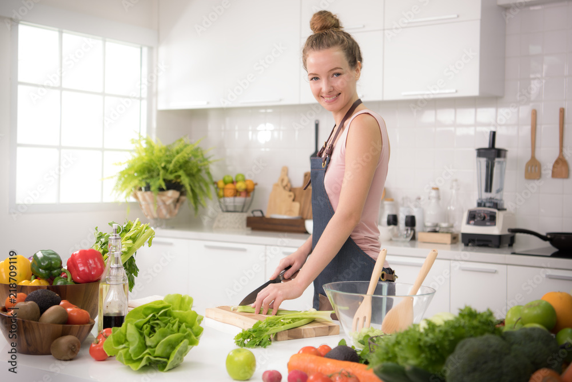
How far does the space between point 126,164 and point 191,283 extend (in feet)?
3.02

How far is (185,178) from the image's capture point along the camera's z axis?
3.42m

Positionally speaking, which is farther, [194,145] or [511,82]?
[194,145]

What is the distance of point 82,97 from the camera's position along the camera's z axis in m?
3.42

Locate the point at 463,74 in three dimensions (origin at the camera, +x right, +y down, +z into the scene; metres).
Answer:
(0.91, -0.60, 2.77)

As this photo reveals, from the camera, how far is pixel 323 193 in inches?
65.7

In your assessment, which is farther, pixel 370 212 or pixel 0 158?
pixel 0 158

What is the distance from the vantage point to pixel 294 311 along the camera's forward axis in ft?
4.63

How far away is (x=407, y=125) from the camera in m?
3.28

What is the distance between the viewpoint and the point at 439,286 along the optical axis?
2598 mm

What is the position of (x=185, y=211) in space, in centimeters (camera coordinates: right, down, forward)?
(-77, 16, 413)

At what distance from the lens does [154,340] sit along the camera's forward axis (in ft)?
3.32

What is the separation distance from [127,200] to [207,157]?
2.61 feet

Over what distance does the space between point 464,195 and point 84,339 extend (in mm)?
2460

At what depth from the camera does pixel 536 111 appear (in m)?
2.91

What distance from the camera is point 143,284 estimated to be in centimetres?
359

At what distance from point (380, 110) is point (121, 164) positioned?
5.48 feet

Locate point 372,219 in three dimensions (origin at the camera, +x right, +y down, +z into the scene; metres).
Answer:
(0.26, 0.08, 1.59)

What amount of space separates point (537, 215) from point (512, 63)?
2.80 feet

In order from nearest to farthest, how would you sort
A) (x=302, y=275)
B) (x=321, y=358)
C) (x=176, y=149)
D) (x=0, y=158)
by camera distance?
(x=321, y=358) < (x=302, y=275) < (x=0, y=158) < (x=176, y=149)

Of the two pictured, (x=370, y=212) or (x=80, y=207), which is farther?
(x=80, y=207)

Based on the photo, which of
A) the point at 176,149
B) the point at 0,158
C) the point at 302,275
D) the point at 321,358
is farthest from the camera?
the point at 176,149

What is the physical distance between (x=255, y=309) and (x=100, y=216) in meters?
2.51
